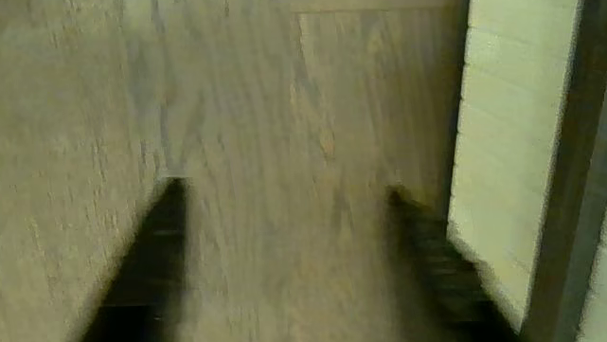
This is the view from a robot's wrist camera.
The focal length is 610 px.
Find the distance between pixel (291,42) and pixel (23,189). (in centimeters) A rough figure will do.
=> Between pixel (291,42) and pixel (23,189), the distance is 25 cm.
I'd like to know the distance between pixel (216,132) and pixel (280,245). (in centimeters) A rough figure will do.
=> A string stretched from pixel (216,132) to pixel (280,245) would measure 12 cm.
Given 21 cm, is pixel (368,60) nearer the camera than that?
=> No.
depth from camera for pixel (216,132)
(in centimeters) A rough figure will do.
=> From where the picture was taken, pixel (216,132) is about 51 cm away.
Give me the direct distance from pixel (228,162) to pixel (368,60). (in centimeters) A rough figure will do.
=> A string stretched from pixel (228,162) to pixel (368,60) would measure 14 cm.
